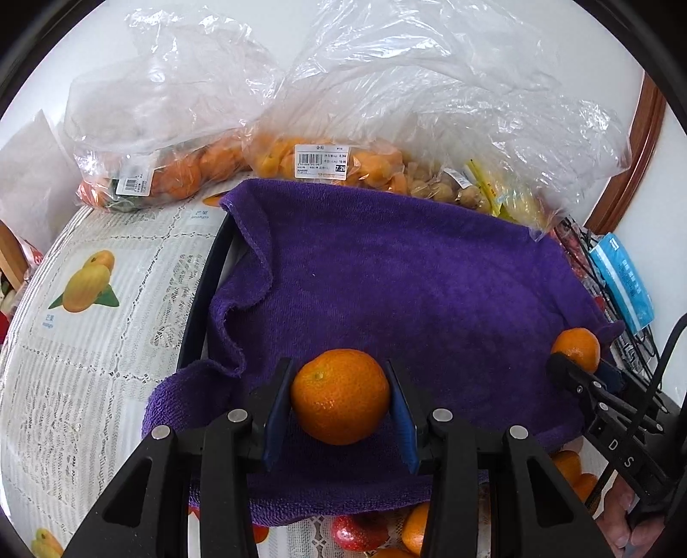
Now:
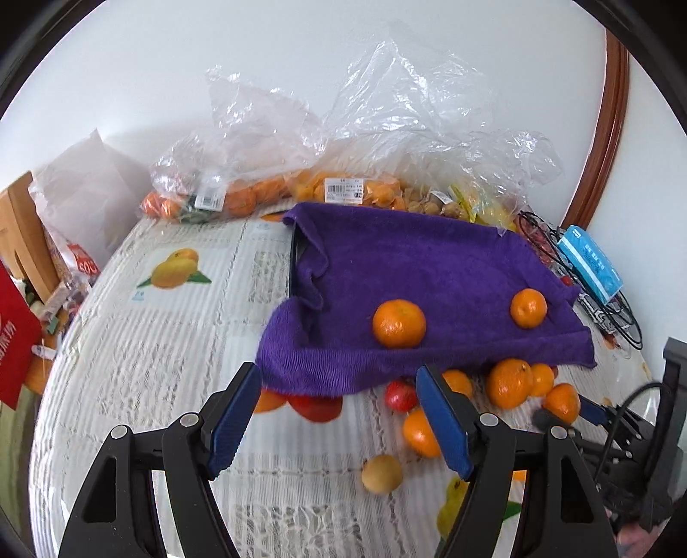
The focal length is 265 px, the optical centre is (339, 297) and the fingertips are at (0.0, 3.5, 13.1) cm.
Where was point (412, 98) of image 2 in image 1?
[425, 12]
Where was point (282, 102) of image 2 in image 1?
[218, 37]
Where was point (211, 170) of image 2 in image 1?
[135, 142]
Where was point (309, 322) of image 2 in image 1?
[222, 395]
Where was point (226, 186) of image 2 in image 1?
[153, 162]
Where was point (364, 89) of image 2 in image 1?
[346, 12]
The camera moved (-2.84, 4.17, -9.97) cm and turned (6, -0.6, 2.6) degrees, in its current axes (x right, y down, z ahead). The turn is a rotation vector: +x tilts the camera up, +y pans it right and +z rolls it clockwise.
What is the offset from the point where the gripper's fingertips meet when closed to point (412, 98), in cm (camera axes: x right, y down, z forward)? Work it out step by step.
In image 1: (425, 12)
Lens distortion: too large to triangulate
Estimated depth ≈ 17.4 cm
Right of the camera ≈ 6.4 cm
Down from the camera ≈ -17.1 cm
From the fingertips = (right, down, depth) - fingertips = (6.4, -17.1, 17.4) - (0.0, 3.5, 13.1) = (6.4, -20.6, 4.3) cm
Between the fingers? no
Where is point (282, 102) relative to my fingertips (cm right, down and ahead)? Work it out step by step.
In image 1: (218, 37)
Lens distortion: too large to triangulate
Estimated depth ≈ 20.8 cm
Right of the camera ≈ -5.7 cm
Down from the camera ≈ -19.5 cm
From the fingertips = (right, down, depth) - fingertips = (-5.7, -19.5, 20.8) - (0.0, 3.5, 13.1) = (-5.7, -23.0, 7.7) cm
Between the fingers? no
